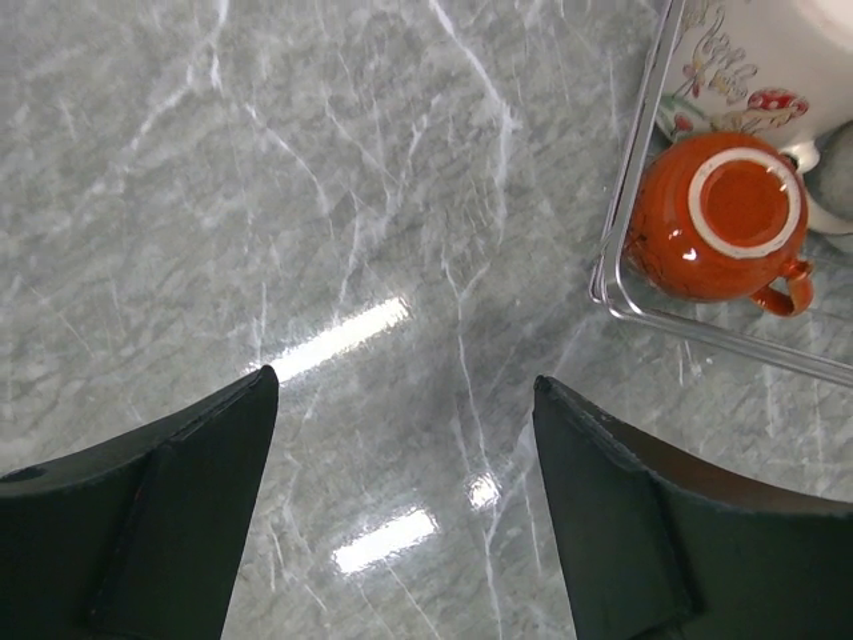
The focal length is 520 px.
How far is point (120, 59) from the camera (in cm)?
32.0
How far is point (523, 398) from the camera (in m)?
0.32
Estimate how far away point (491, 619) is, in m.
0.31
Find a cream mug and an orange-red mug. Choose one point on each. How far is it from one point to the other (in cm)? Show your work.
Cream mug: at (760, 67), depth ≈ 21.3 cm
Orange-red mug: at (721, 210), depth ≈ 23.1 cm
Gap in the image plane ≈ 5.5 cm
Depth gap = 23.1 - 21.3 = 1.8 cm
Distance = sqrt(gap in the image plane^2 + depth gap^2) = sqrt(5.5^2 + 1.8^2) = 5.8 cm
